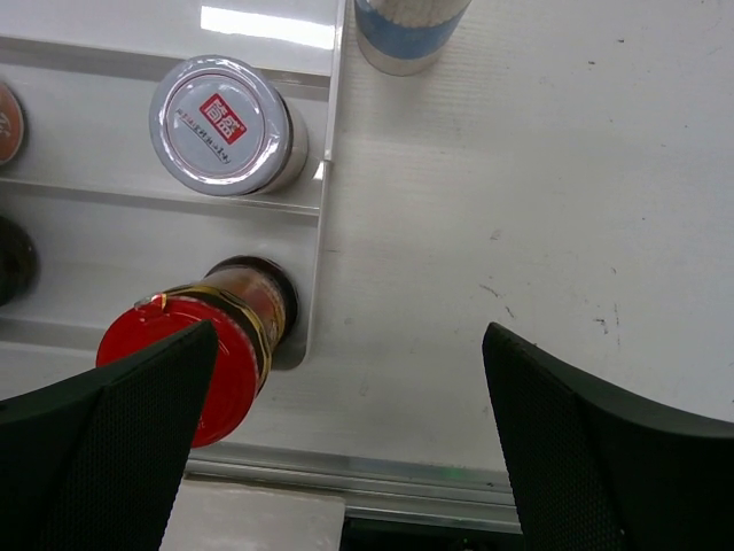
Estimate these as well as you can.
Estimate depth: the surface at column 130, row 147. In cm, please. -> 29.4 centimetres, roughly.
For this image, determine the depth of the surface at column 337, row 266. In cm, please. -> It's 31.5 centimetres away.
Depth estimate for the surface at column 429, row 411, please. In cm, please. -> Somewhere near 33.7 centimetres.
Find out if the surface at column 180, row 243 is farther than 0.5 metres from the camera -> no
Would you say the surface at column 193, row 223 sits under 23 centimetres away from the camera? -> no
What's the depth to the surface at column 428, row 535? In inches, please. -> About 14.0 inches from the camera.
